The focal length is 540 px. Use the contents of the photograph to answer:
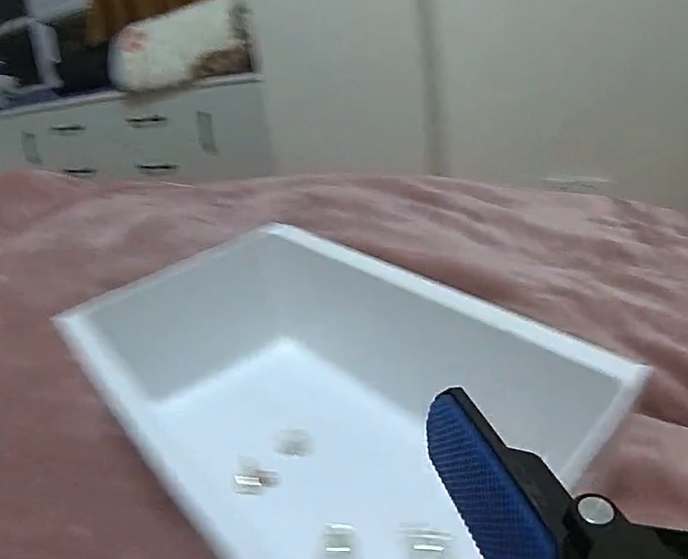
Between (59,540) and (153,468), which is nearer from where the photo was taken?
(59,540)

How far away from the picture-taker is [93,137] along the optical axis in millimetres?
1703

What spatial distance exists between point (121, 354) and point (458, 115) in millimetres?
1043

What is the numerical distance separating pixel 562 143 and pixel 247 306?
1.04m

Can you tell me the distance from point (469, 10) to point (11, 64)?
2434mm

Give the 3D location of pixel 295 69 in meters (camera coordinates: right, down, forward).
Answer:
(-0.094, -0.465, 1.133)

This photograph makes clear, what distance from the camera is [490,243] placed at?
19.78 inches

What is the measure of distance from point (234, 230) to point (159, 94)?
1200 millimetres

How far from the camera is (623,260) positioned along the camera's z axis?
1.408 ft

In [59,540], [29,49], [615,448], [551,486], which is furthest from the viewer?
[29,49]

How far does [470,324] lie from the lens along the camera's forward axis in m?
0.28

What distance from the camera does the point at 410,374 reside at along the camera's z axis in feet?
1.08

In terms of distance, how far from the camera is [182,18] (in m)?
1.44

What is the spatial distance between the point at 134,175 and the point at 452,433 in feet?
6.05

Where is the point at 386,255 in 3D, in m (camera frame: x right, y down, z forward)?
(0.039, -0.022, 0.489)

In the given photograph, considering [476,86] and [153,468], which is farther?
[476,86]

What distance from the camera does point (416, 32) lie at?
1.04 meters

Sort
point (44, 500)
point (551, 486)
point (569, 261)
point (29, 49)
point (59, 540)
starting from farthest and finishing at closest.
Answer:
point (29, 49) → point (569, 261) → point (44, 500) → point (59, 540) → point (551, 486)

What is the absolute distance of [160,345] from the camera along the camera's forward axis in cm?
36.6

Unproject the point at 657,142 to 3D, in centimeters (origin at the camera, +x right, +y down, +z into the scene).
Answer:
(78.5, -30.3, 111.9)

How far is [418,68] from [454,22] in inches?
5.95

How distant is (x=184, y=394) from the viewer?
0.39 metres
